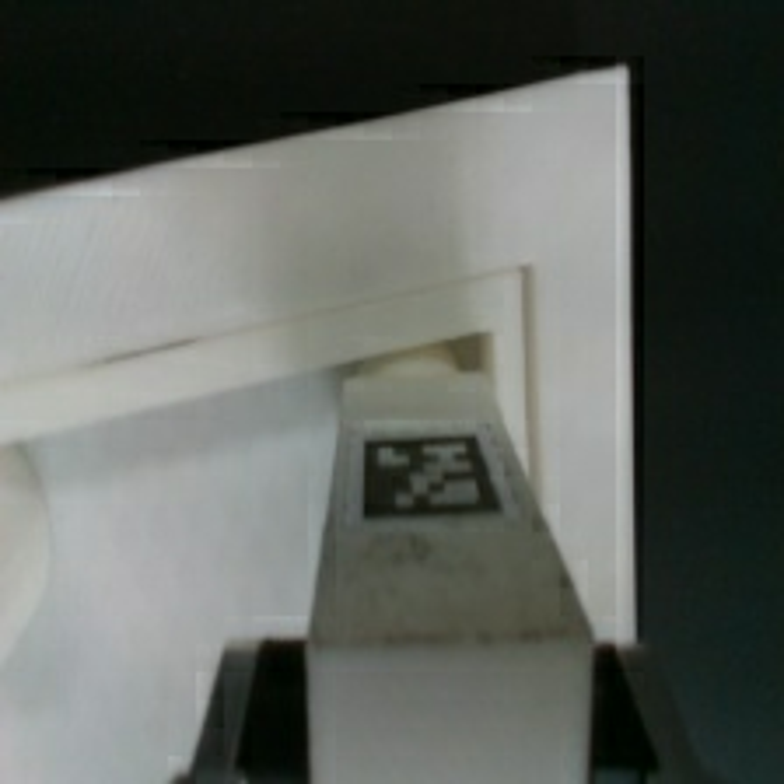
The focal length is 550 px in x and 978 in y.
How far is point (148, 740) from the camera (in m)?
0.160
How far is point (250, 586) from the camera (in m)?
0.153
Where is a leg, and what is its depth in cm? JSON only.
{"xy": [439, 561], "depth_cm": 6.8}
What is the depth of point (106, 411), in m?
0.117
